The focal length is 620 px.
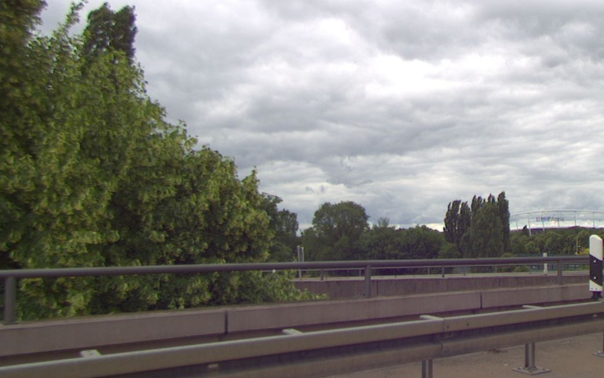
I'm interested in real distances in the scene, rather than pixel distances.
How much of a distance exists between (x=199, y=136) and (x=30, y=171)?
2.54 m

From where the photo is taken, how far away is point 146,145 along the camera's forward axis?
8.21 m

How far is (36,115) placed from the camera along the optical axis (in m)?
8.82

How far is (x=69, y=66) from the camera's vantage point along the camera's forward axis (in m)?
10.1

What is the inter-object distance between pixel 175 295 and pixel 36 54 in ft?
11.0

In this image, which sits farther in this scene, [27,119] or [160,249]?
[27,119]

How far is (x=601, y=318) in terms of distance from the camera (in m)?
5.74

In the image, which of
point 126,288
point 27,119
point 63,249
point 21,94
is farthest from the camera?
point 27,119

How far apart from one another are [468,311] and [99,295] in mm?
4148

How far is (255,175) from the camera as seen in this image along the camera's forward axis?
29.6ft

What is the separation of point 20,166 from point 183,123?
2497 millimetres

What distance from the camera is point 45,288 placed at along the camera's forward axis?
22.3 feet

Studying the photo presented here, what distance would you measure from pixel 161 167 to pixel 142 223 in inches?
50.7

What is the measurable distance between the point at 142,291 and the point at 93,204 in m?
1.08

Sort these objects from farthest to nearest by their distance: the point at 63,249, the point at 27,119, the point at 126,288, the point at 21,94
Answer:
the point at 27,119
the point at 21,94
the point at 126,288
the point at 63,249

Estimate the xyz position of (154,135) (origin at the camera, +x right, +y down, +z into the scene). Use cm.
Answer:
(-218, -76, 996)

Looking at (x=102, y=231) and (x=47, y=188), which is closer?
(x=47, y=188)

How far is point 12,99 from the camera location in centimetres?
818

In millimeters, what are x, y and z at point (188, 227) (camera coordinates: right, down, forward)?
(-1515, 527, 8898)

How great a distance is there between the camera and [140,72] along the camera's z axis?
961 centimetres

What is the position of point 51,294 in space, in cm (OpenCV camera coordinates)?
(-251, 105, 679)

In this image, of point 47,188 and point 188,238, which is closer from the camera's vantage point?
point 47,188

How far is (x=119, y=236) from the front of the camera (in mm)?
8361
